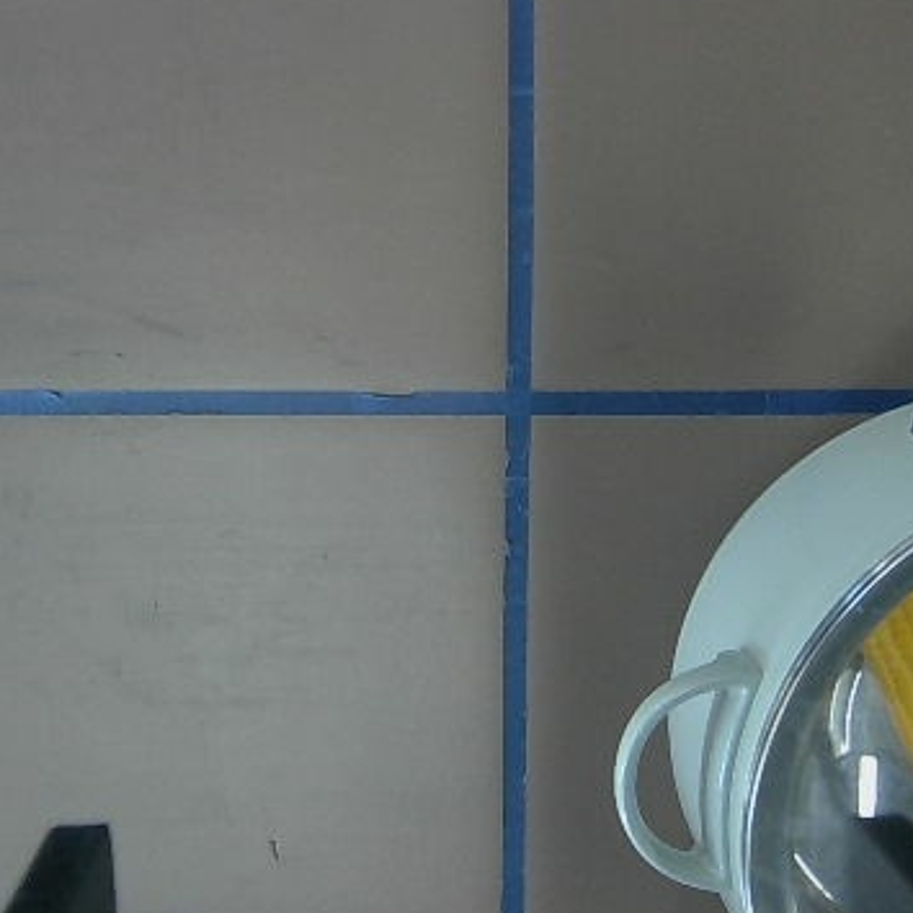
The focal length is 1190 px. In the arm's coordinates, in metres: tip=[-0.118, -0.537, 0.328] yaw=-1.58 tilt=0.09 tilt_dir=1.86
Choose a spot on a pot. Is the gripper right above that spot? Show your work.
Pot: pixel (808, 568)
Where the gripper would land: (472, 457)
Error right in the image: about 0.105 m
Error up in the image: about -0.017 m
Image right, in the arm's axes = (cos(yaw), sin(yaw)) = (cos(-1.58), sin(-1.58)) = (-0.009, -1.000)
Image up, in the arm's axes = (-sin(yaw), cos(yaw)) = (1.000, -0.009)
Move = error right * image right + error up * image up = 0.105 * (-0.009, -1.000) + (-0.017) * (1.000, -0.009) = (-0.018, -0.105) m
Goal = tip + move = (-0.118, -0.537) + (-0.018, -0.105) = (-0.136, -0.642) m
Distance to move = sqrt((-0.018)^2 + (-0.105)^2) = 0.107 m
Lined up (within 0.02 m)? 0.107 >= 0.02, so no
